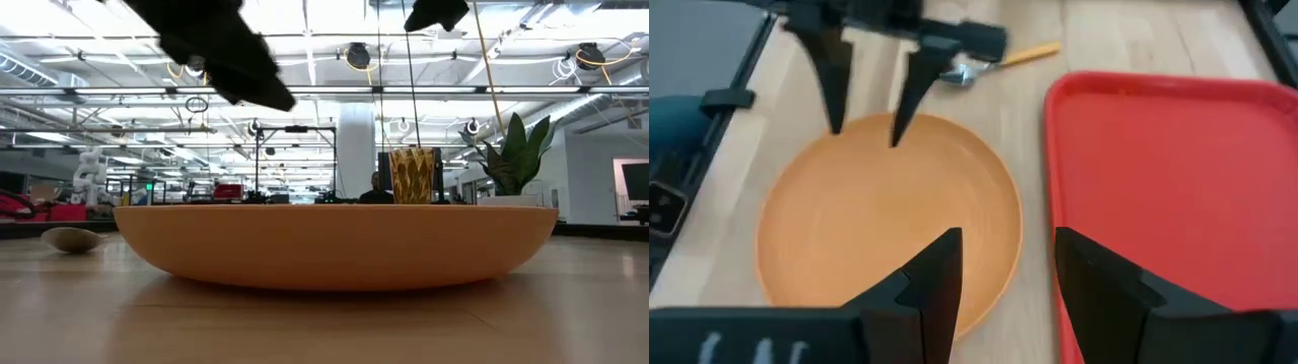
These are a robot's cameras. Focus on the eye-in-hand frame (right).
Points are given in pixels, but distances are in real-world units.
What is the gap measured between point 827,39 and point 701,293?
261 millimetres

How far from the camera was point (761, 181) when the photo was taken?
351mm

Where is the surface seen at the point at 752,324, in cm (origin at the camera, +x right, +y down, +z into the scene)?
(-2.4, 1.5, 3.5)

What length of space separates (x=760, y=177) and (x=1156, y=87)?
48.3cm

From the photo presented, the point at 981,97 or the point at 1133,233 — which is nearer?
the point at 1133,233

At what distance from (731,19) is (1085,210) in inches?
21.32

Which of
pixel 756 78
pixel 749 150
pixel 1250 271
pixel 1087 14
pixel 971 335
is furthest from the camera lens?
pixel 1087 14

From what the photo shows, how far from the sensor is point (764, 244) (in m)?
0.293

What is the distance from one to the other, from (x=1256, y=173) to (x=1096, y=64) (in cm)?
23.2

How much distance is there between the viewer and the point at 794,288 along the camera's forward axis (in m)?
0.296

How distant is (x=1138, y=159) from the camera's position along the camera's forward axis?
38.1cm

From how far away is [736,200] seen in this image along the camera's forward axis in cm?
34.0

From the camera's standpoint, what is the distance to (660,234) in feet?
0.996

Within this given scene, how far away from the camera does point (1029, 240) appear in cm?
33.4

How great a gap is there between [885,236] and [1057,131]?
0.751ft

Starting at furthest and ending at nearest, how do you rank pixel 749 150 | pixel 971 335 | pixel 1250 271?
pixel 749 150 > pixel 1250 271 > pixel 971 335

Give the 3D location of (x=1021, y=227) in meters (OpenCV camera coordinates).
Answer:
(0.045, 0.043, 0.307)

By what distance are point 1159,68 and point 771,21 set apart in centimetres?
54.7

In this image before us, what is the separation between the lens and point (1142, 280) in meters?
0.067

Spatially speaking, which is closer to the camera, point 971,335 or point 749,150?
point 971,335

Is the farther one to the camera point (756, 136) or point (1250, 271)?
point (756, 136)

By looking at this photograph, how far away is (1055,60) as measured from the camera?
17.68 inches

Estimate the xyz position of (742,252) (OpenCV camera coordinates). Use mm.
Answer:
(-223, 69, 316)
